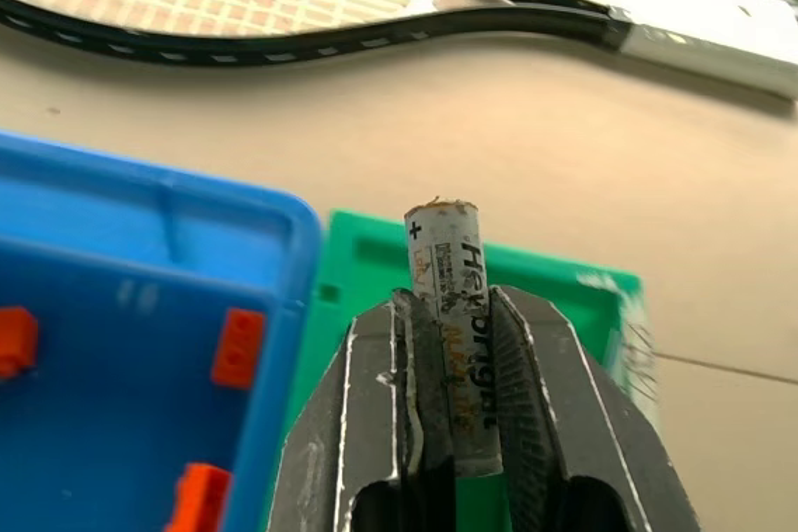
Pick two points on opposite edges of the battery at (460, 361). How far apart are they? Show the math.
Physical size ≈ 4.6 cm
Edges: (438, 199), (476, 475)
Size in pixels = √((476 − 438)² + (475 − 199)²) = 279 px
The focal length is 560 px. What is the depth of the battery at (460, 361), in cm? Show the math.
Depth = focal length × physical size / size in pixels = 560 × 4.6 / 279 = 9.2 cm
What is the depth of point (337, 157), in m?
0.283
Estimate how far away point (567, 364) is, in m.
0.069
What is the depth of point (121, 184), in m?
0.187
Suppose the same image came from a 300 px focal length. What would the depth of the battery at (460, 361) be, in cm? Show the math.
Depth = focal length × physical size / size in pixels = 300 × 4.6 / 279 = 4.9 cm
